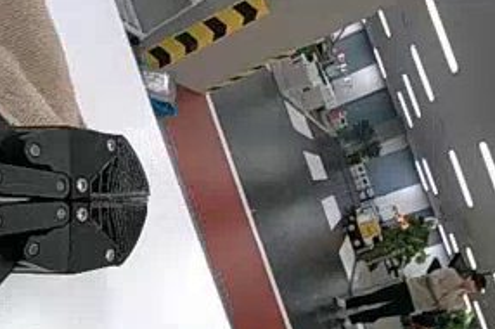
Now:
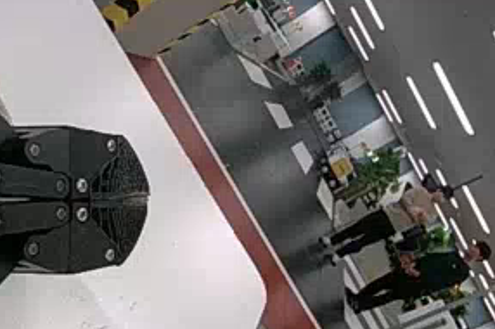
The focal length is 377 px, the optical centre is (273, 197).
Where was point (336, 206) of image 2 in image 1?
[357, 267]
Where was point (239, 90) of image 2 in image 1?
[280, 136]
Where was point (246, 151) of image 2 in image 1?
[276, 197]
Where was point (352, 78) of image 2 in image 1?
[393, 141]
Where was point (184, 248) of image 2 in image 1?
out of view
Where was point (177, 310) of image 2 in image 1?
out of view
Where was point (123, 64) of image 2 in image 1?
[144, 118]
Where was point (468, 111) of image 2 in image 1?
out of view
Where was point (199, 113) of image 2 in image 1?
[236, 153]
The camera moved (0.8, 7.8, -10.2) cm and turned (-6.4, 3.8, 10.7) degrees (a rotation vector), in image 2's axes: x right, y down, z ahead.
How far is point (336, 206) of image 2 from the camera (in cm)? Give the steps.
Match in image 1: (357, 267)
Lens distortion: small
Without the rotation = (357, 267) rotated by (6.4, -3.8, -10.7) degrees = (338, 210)
Shift in y = 210 − 206 = 4 px, too small to triangulate
Depth ≈ 825.8 cm
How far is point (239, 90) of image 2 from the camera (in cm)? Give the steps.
Match in image 1: (280, 136)
Lens distortion: small
Without the rotation = (280, 136) rotated by (6.4, -3.8, -10.7) degrees = (239, 94)
Shift in y = 94 − 90 = 4 px, too small to triangulate
Depth ≈ 535.4 cm
